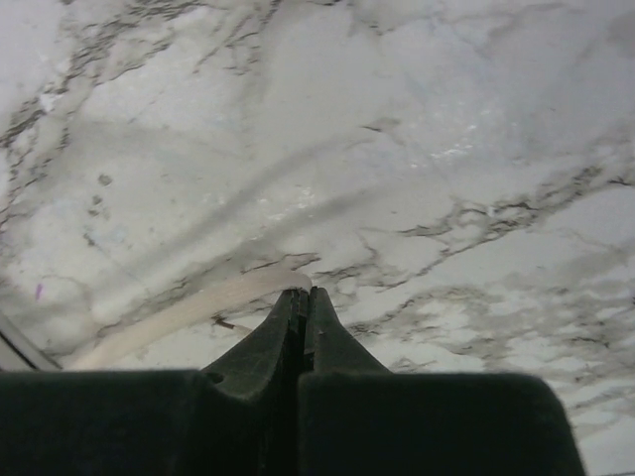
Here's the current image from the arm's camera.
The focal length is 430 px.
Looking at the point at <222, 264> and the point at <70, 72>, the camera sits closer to the point at <70, 72>.
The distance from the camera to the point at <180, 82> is 16.9 cm.
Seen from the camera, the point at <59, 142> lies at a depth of 18.5 cm.
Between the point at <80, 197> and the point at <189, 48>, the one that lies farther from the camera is the point at <80, 197>.
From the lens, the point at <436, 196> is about 18.3 cm away.
